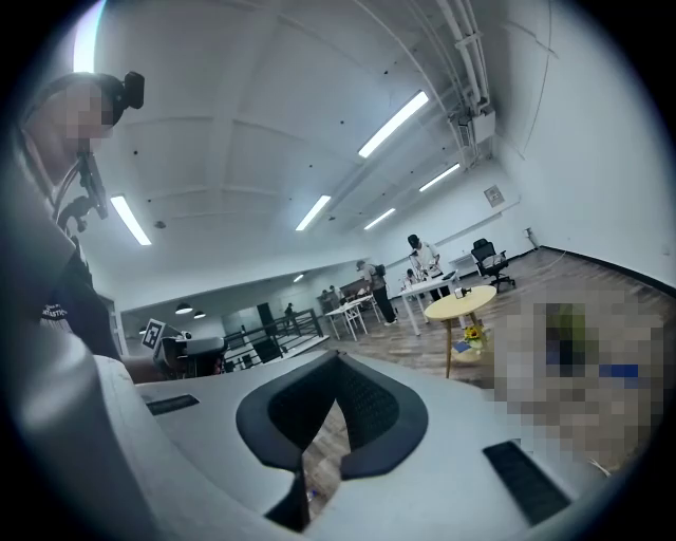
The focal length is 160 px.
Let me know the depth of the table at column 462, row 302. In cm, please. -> 106.7 cm
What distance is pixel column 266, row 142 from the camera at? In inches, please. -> 88.0 in
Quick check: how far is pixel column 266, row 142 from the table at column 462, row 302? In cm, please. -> 353.4 cm
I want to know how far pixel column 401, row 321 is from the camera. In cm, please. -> 359.2 cm
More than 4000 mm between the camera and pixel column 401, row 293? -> no
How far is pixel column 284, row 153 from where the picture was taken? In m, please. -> 2.607 m
